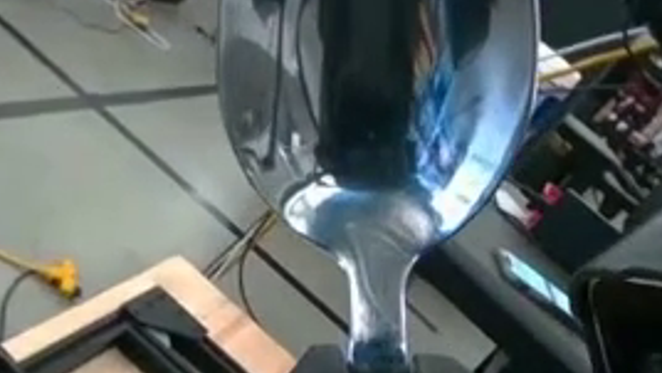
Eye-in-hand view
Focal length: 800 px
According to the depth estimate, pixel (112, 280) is 2.16 m from the camera.
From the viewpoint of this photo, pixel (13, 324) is 1.79 m away.
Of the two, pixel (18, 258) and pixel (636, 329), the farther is pixel (18, 258).
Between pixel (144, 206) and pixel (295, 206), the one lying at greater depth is pixel (144, 206).
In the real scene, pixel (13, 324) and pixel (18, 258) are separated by 0.25 m, point to point.
